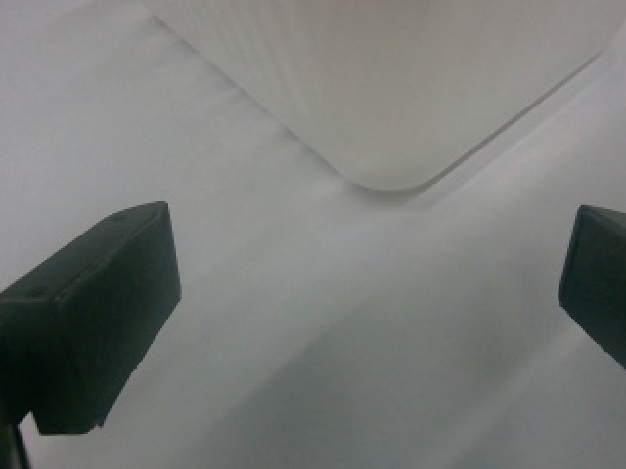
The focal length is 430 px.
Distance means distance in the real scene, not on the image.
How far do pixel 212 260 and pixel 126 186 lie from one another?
0.059m

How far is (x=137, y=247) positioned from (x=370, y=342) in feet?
0.226

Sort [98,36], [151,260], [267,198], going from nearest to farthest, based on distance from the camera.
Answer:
[151,260] < [267,198] < [98,36]

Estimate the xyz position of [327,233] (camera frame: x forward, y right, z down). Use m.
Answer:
(0.145, 0.005, 0.000)

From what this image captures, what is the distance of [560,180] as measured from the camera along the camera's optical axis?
5.40 inches

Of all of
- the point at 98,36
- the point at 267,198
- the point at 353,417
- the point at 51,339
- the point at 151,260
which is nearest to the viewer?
the point at 51,339

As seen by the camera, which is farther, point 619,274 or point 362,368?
point 362,368

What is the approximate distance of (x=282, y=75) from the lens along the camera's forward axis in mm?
135

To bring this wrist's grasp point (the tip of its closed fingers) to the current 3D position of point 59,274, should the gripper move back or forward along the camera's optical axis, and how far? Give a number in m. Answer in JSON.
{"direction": "back", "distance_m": 0.042}

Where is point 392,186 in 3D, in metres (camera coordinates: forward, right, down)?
(0.144, 0.027, -0.016)

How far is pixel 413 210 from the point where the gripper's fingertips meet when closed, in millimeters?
38

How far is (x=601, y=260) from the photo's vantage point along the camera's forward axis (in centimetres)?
7.8

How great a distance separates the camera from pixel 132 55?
240mm

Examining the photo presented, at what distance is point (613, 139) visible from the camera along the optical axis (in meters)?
0.142

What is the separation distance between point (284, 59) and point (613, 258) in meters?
0.097

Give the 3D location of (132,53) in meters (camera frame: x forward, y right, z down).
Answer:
(0.241, -0.100, -0.100)

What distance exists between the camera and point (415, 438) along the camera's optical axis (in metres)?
0.104

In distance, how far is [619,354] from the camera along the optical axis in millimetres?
75

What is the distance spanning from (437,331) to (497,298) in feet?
0.067

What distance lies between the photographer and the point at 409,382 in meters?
0.112

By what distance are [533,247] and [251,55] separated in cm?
11.3

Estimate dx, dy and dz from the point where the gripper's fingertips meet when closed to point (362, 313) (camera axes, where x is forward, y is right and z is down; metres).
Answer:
(0.015, -0.002, 0.022)

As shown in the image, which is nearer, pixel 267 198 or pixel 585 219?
pixel 585 219

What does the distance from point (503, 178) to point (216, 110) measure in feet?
0.419

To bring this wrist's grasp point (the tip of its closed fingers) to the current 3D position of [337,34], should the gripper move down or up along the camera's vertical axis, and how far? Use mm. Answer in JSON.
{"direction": "up", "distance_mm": 48}

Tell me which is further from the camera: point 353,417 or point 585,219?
point 353,417

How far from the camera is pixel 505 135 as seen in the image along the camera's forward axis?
0.153 meters
